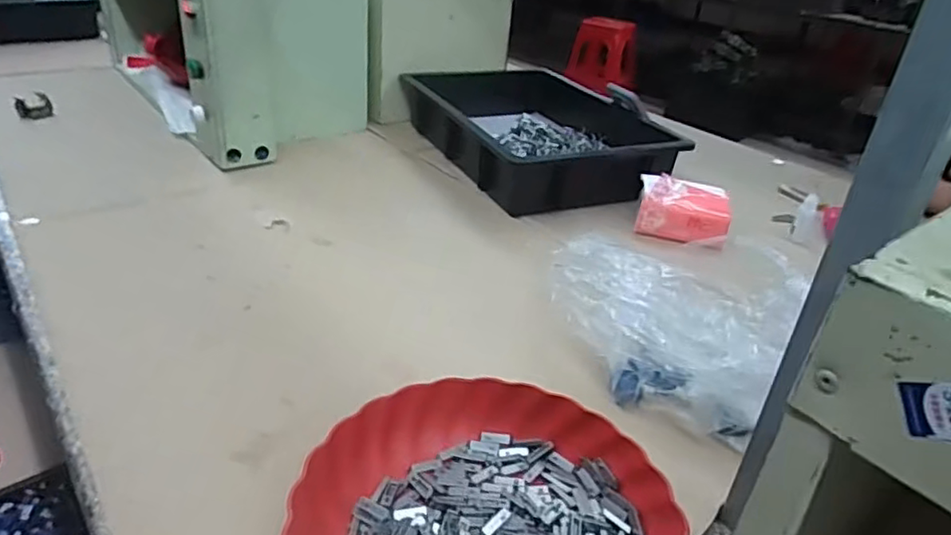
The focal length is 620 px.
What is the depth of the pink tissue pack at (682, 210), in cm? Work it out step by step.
Opposite edges: (640, 200), (731, 219)
Real span ≈ 12.8 cm
Apparent span = √((731 - 640)² + (219 - 200)²) = 93 px
Distance from the camera = focal length × real span / apparent span = 620 × 12.8 / 93 = 85.3 cm
